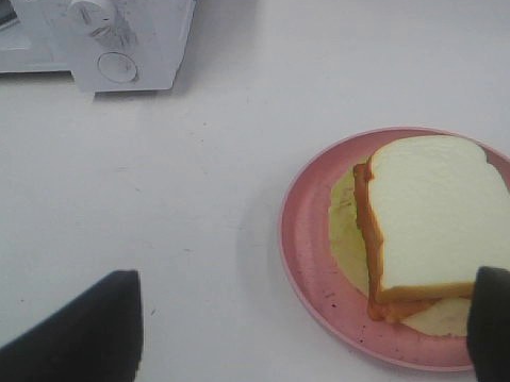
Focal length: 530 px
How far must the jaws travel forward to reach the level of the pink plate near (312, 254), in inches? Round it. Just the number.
10
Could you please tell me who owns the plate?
Sorry, the photo can't show that.
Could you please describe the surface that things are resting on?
They are resting on a plain, pale whitish surface.
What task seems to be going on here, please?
Possibly making or handling a sandwich.
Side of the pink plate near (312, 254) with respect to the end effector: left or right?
right
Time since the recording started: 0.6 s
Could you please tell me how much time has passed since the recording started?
0.6 seconds.
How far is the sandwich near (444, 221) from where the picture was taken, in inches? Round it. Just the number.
14
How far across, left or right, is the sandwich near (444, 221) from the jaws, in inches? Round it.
4 right
